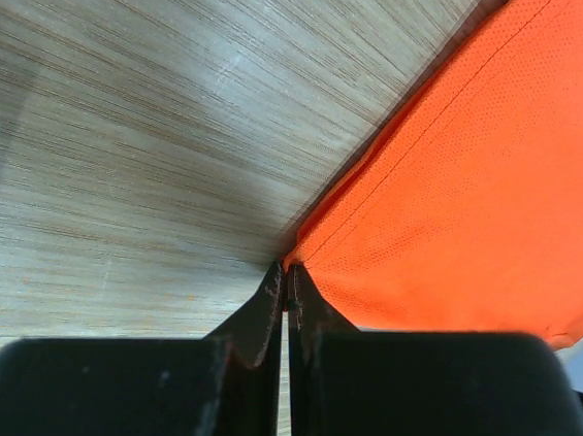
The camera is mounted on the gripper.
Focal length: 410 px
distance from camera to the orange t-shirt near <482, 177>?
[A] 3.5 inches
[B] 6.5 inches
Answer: B
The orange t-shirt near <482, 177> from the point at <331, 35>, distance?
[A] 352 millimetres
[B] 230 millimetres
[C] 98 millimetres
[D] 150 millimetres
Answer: C
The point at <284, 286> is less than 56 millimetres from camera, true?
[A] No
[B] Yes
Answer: A
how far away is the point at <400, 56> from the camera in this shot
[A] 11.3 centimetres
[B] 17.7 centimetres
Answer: A
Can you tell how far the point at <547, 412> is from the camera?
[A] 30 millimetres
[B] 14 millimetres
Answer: A
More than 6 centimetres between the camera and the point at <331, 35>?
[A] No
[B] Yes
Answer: B
